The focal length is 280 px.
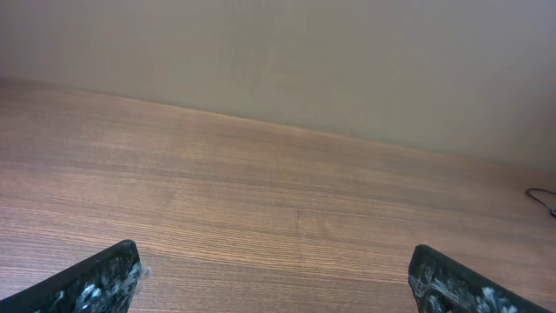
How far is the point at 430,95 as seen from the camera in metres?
0.623

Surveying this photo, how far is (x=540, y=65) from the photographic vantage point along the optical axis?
1.961 feet

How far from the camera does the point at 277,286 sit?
0.281 m

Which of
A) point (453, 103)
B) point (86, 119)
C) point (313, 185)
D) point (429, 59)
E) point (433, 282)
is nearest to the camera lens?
point (433, 282)

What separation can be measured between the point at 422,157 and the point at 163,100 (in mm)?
589

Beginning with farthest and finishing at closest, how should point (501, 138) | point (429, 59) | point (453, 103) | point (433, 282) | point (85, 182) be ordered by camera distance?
point (501, 138) > point (453, 103) > point (429, 59) > point (85, 182) > point (433, 282)

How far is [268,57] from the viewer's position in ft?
1.876

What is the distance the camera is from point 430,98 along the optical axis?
2.057 feet

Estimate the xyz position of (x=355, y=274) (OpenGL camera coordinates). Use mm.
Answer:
(86, -131, -313)

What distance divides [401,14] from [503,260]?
452 mm

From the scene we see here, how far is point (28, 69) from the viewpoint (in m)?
0.562

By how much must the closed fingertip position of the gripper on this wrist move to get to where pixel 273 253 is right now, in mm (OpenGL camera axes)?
(-5, -74, -220)

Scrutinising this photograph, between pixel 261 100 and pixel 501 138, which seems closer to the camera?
pixel 261 100

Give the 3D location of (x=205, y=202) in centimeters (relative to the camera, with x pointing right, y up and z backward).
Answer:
(-9.5, -5.9, -36.6)

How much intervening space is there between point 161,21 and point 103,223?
15.75 inches

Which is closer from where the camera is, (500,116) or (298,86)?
(298,86)

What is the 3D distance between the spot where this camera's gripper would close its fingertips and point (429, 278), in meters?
0.048

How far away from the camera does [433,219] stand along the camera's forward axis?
436mm

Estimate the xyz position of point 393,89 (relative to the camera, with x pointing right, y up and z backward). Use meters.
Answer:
(0.253, 0.148, -0.614)

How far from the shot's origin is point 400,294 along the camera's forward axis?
0.992ft

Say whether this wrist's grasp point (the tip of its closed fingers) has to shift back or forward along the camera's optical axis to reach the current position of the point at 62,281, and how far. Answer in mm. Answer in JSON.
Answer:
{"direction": "back", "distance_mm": 31}

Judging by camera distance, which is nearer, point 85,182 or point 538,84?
point 85,182

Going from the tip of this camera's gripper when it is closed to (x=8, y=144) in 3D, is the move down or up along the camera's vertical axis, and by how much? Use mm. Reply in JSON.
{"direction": "up", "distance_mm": 50}

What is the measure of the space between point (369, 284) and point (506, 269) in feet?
0.706

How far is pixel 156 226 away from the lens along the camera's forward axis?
1.031ft

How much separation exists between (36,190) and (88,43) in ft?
1.162

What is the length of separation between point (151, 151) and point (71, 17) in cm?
32.4
